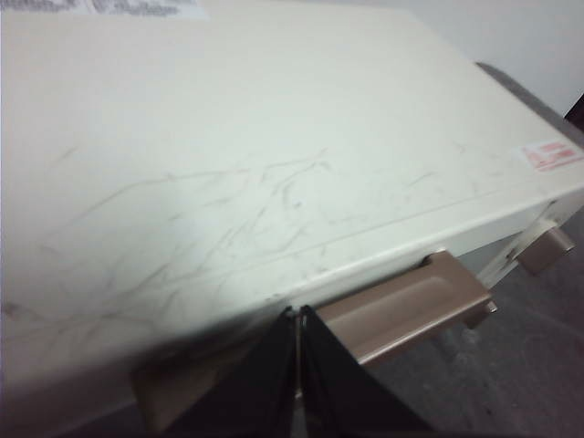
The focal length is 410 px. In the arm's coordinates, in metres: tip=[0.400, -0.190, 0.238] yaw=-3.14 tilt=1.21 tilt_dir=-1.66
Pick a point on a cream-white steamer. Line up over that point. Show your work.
Cream-white steamer: at (238, 164)
Going straight down, the gripper lands at: (301, 319)
Offset right in the image ≈ -0.027 m
Offset up in the image ≈ 0.063 m
Image right, in the arm's axes = (cos(yaw), sin(yaw)) = (cos(-3.14), sin(-3.14)) = (-1.000, -0.002)
Image up, in the arm's axes = (-sin(yaw), cos(yaw)) = (0.002, -1.000)
Move = offset right * image right + offset up * image up = -0.027 * (-1.000, -0.002) + 0.063 * (0.002, -1.000) = (0.027, -0.063) m
New position = tip + move = (0.400, -0.190) + (0.027, -0.063) = (0.427, -0.253) m
Length of the move = sqrt(0.027^2 + (-0.063)^2) = 0.069 m
Lined up to begin with (within 0.02 m)? 0.069 >= 0.02, so no
